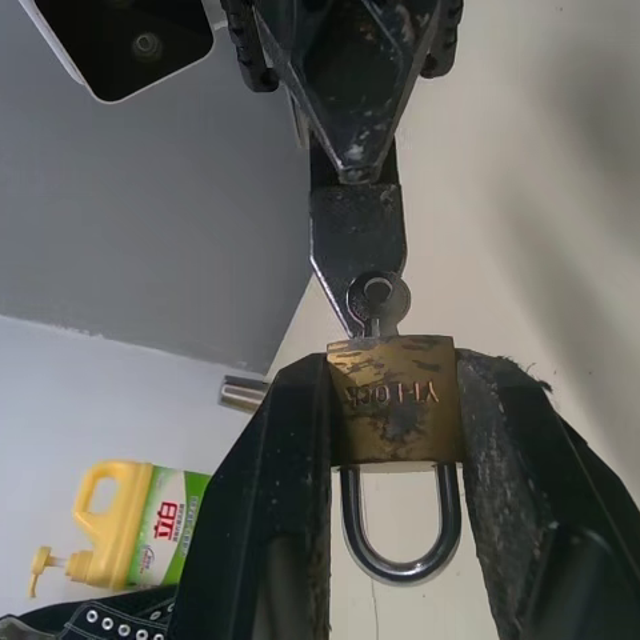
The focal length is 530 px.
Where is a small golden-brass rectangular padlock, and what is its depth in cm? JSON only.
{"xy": [394, 380], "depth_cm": 9.1}
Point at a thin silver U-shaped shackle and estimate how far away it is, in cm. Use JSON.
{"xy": [391, 572], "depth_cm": 9.6}
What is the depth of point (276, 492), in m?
0.06
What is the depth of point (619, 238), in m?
0.19
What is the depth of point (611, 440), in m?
0.17
